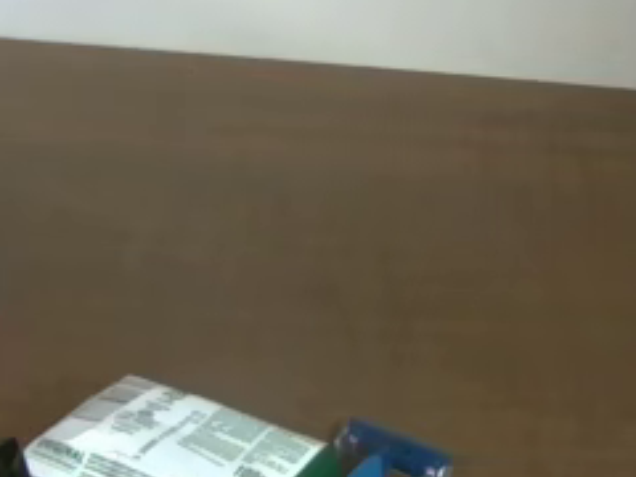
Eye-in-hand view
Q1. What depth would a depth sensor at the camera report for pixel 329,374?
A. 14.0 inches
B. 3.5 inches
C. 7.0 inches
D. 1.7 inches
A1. A

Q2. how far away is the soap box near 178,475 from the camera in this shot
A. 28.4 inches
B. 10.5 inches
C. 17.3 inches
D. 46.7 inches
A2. B

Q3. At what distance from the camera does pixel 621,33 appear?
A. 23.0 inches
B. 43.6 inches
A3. A

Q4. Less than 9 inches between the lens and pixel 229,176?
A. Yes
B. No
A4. B

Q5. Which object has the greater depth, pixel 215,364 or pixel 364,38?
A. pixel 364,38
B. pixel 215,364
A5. A

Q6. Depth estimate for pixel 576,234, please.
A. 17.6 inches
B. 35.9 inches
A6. A

